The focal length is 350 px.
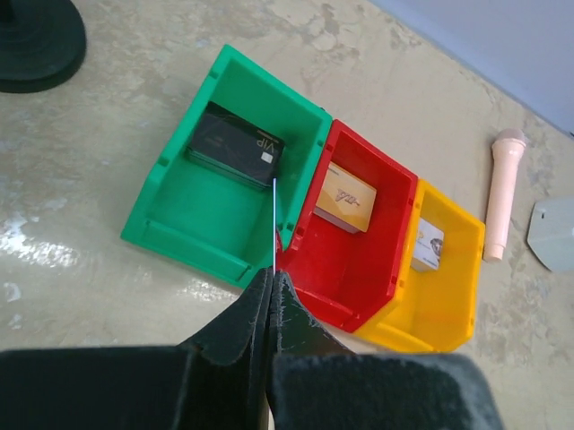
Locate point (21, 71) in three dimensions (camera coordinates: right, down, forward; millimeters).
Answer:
(-219, -118, 278)

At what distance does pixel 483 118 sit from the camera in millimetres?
612

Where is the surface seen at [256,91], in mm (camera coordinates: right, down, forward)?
(-34, -117, 323)

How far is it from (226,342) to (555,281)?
0.741 meters

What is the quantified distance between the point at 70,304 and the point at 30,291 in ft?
0.094

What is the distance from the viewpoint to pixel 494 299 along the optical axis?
0.531 meters

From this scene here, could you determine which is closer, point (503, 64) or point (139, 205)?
point (139, 205)

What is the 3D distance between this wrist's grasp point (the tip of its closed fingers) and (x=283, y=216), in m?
0.158

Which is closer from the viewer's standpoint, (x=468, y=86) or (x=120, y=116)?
(x=120, y=116)

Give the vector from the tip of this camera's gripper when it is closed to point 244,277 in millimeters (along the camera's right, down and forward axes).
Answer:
(-34, 28, 160)

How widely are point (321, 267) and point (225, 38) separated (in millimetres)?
280

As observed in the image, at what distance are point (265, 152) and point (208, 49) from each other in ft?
0.448

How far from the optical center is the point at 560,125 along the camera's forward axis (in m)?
0.752

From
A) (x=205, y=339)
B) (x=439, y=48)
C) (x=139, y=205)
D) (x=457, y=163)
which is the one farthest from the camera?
(x=439, y=48)

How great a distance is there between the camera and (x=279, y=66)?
1.383 feet

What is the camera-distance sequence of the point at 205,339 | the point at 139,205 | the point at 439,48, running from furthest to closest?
the point at 439,48 > the point at 139,205 > the point at 205,339

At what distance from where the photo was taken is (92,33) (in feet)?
1.063

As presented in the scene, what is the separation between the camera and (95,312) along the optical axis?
0.929ft

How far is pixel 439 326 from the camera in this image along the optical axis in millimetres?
403

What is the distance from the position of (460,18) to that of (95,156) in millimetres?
570

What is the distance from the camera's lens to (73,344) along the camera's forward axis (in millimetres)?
272

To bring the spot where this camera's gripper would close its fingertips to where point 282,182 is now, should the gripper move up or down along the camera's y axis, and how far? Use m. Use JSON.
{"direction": "up", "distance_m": 0.059}

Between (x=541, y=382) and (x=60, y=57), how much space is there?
2.479 ft

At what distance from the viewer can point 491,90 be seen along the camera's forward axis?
2.111 feet

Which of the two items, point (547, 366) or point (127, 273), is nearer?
point (127, 273)

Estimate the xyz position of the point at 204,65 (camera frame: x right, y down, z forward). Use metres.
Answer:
(-0.095, -0.163, 0.373)

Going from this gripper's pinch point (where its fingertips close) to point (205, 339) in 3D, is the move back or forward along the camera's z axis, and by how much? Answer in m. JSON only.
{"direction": "back", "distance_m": 0.072}
